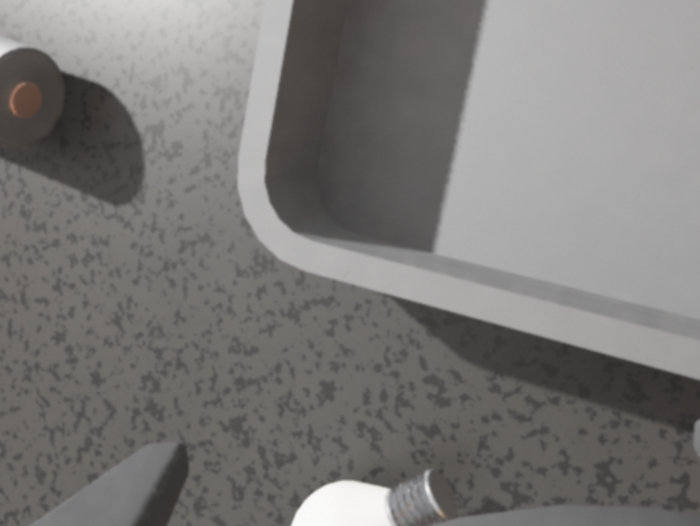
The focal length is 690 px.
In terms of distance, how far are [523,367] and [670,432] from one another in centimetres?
3.9

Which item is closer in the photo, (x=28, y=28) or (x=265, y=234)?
(x=265, y=234)

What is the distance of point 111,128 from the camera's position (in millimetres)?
231

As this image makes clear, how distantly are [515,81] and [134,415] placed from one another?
16.4 centimetres

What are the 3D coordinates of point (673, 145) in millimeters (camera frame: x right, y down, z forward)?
(78, -28, 163)

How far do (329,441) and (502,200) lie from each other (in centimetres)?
8.9

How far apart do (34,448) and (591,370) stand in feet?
0.65

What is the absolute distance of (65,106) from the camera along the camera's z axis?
0.24 metres

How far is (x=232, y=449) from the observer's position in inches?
8.79

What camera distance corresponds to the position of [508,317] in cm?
15.2

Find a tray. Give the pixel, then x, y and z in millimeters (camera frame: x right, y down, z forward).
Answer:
(552, 128), at (52, -34, 173)

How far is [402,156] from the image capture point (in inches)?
7.46

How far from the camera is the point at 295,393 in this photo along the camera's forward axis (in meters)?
0.21

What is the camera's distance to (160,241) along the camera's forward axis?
0.746ft

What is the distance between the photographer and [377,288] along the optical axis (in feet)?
0.54

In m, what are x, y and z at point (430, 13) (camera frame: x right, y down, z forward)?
(0.022, -0.067, 0.183)

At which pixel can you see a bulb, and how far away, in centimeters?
(366,517), 18.0 centimeters
